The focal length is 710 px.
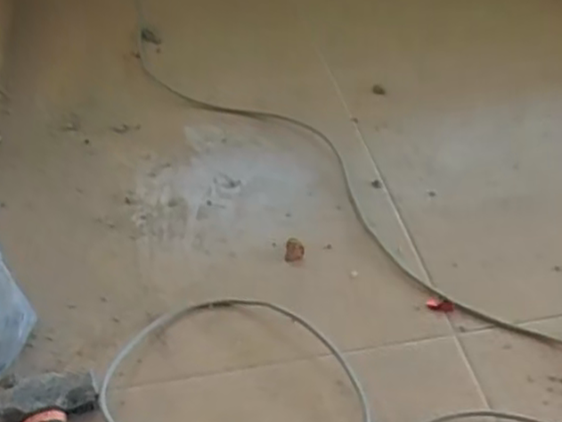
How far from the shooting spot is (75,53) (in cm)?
104.5

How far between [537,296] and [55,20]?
2.775 ft

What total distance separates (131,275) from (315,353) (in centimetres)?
21.1

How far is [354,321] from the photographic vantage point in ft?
2.264

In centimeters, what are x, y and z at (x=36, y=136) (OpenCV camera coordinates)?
(-30.5, -9.3, 87.0)

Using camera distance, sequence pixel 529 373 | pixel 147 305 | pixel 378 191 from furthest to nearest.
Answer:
pixel 378 191 > pixel 147 305 > pixel 529 373

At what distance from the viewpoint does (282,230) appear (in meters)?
0.767

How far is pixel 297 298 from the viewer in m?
0.699

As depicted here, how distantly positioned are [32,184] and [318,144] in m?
0.341

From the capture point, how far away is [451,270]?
0.721m

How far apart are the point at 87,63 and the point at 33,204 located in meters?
0.296

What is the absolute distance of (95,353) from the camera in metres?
0.679

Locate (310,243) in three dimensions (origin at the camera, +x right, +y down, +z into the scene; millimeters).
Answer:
(31, 34, 749)

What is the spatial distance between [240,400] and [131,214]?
0.258 meters

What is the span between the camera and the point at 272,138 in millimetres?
826

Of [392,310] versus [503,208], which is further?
[503,208]

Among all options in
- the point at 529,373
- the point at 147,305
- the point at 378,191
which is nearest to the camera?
the point at 529,373

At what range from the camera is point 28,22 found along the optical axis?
3.910 ft

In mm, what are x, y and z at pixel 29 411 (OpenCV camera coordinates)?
(-215, 171, 597)

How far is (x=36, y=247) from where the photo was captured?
0.767 meters

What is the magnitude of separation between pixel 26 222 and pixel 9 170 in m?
0.085

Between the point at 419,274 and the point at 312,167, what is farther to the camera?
the point at 312,167
